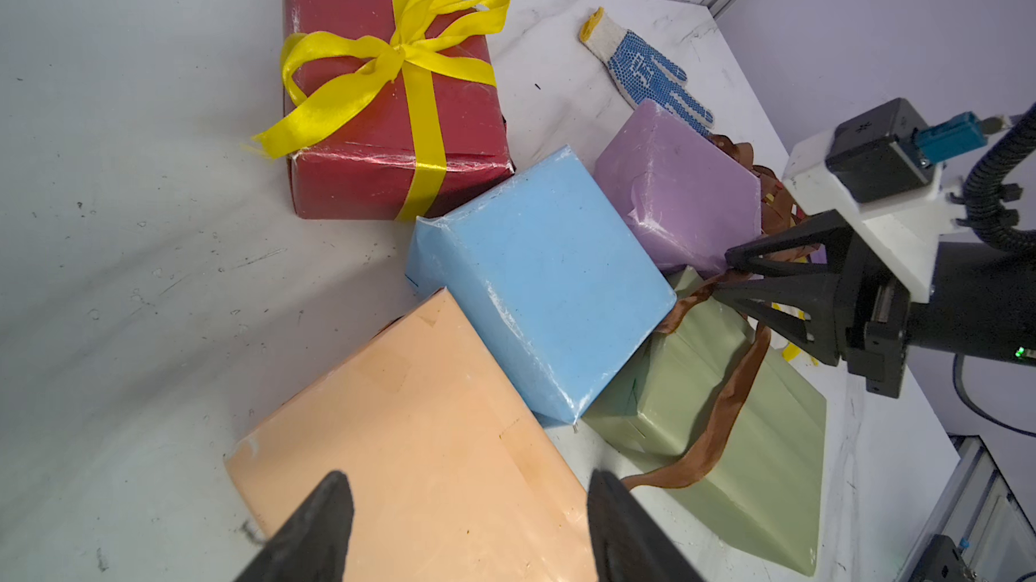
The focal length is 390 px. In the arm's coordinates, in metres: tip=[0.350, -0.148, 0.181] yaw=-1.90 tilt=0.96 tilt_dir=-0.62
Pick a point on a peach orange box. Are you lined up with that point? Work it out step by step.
Peach orange box: pixel (412, 459)
Where the gripper would land if it went straight down: (397, 480)
Offset right in the image ≈ 0.007 m
Offset up in the image ≈ 0.009 m
Image right, in the arm's axes = (cos(yaw), sin(yaw)) = (cos(-1.90), sin(-1.90)) = (-0.323, -0.946)
Image up, in the arm's axes = (-sin(yaw), cos(yaw)) = (0.946, -0.323)
Move = offset right × image right + offset up × image up = 0.007 × (-0.323, -0.946) + 0.009 × (0.946, -0.323) = (0.006, -0.010) m
Goal = tip + move = (0.350, -0.148) + (0.006, -0.010) = (0.356, -0.158) m
Distance to move = √(0.006² + (-0.010)²) = 0.012 m
Lined up (within 0.02 m)? 0.012 < 0.02, so yes
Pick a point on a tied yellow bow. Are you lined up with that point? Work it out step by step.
Tied yellow bow: pixel (393, 55)
Where the gripper would land if it went straight down: (397, 480)
Offset right in the image ≈ -0.026 m
Offset up in the image ≈ 0.211 m
Image right, in the arm's axes = (cos(yaw), sin(yaw)) = (cos(-1.90), sin(-1.90)) = (-0.323, -0.946)
Image up, in the arm's axes = (-sin(yaw), cos(yaw)) = (0.946, -0.323)
Move = offset right × image right + offset up × image up = -0.026 × (-0.323, -0.946) + 0.211 × (0.946, -0.323) = (0.208, -0.044) m
Goal = tip + move = (0.350, -0.148) + (0.208, -0.044) = (0.558, -0.192) m
Distance to move = √(0.208² + (-0.044)²) = 0.213 m
Lined up (within 0.02 m)? 0.213 ≥ 0.02, so no
